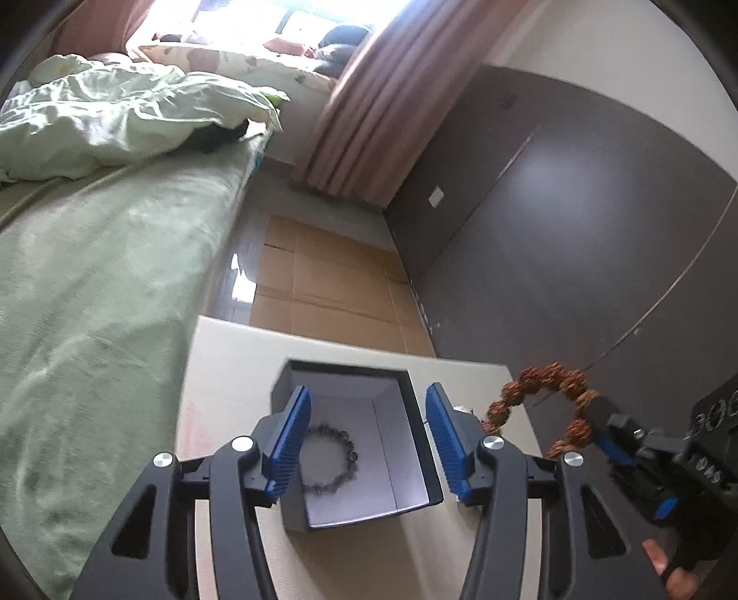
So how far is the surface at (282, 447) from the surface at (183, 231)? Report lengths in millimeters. 342
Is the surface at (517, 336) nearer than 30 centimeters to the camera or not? no
